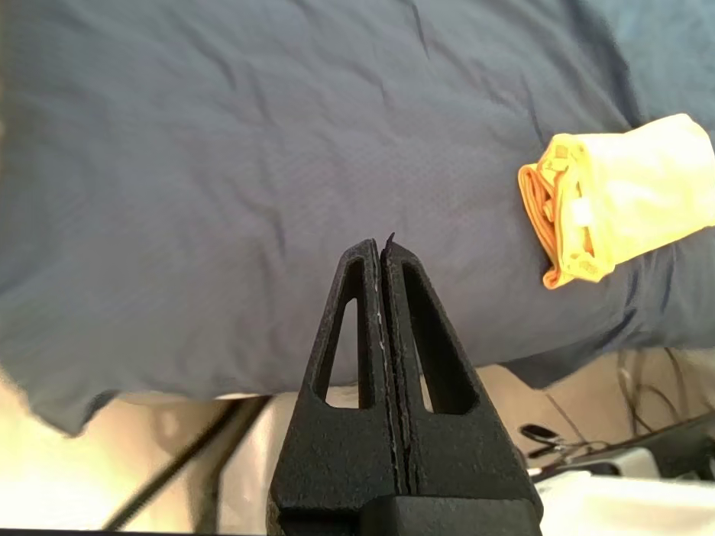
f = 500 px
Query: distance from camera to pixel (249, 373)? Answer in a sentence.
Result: Pixel (249, 373) is at a depth of 44 centimeters.
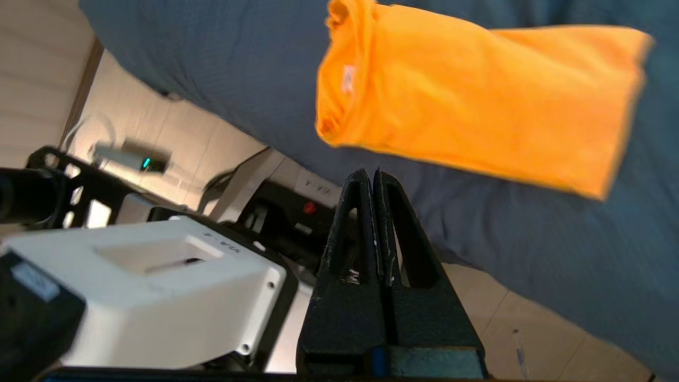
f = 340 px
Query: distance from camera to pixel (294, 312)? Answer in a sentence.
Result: Pixel (294, 312) is at a depth of 44 centimeters.
